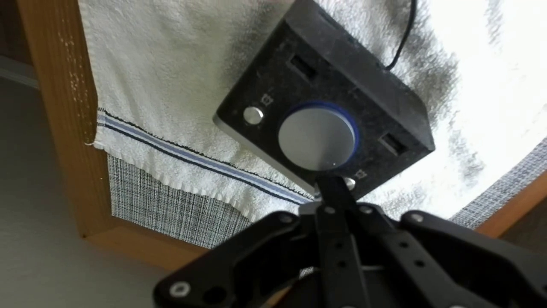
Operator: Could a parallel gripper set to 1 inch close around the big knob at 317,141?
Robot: no
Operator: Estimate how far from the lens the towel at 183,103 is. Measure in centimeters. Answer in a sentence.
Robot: The z-distance from the camera to the towel at 183,103 is 24.2 centimeters.
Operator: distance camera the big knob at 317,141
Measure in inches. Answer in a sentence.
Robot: The camera is separated from the big knob at 317,141 by 6.3 inches.
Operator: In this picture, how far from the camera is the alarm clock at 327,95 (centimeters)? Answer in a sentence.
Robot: From where the picture was taken, the alarm clock at 327,95 is about 14.7 centimeters away.
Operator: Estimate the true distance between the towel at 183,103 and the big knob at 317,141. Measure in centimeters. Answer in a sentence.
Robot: Going straight from the towel at 183,103 to the big knob at 317,141 covers 12.8 centimeters.
